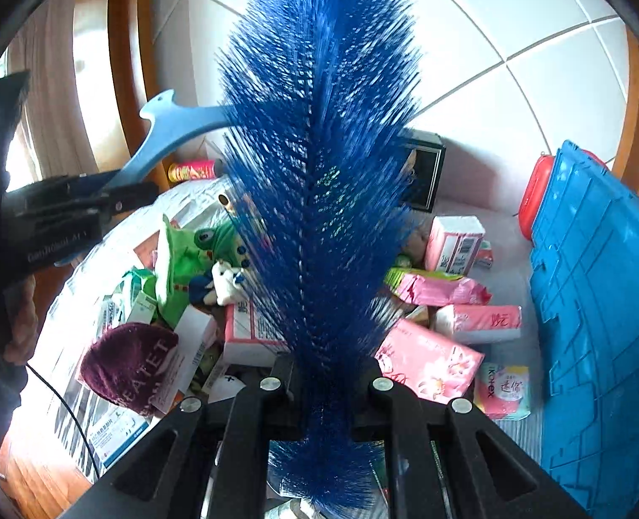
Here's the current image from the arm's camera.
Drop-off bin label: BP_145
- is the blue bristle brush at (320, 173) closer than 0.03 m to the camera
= Nope.
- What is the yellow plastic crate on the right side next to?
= The crate is blue; it's beside the pile of items.
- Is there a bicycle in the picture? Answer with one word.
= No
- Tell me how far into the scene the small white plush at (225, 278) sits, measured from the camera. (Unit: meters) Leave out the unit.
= 0.293
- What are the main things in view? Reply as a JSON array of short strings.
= ["blue bristly object", "black gripper", "blue plastic crate", "dark maroon fabric item", "green toy", "small white plush", "pink boxes and packets", "white tiles"]
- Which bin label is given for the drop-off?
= The drop-off bin label is BP_145.
